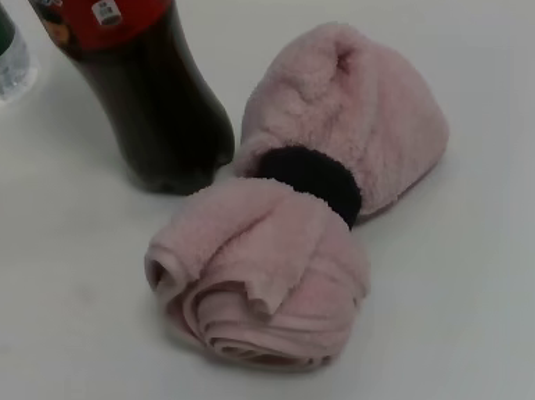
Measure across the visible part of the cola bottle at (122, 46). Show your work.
Physical span ~ 4.9 cm
Edge pixels: (79, 72), (178, 13)
Span in pixels = sqrt((178 - 79)**2 + (72 - 13)**2) = 115 px
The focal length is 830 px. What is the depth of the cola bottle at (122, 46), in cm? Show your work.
Depth = focal length * physical span / span in pixels = 830 * 4.9 / 115 = 35.4 cm
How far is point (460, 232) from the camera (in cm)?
41.9
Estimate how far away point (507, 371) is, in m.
0.367
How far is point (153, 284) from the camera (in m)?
0.348
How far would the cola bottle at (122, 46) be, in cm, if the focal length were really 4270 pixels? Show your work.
Depth = focal length * physical span / span in pixels = 4270 * 4.9 / 115 = 181.9 cm
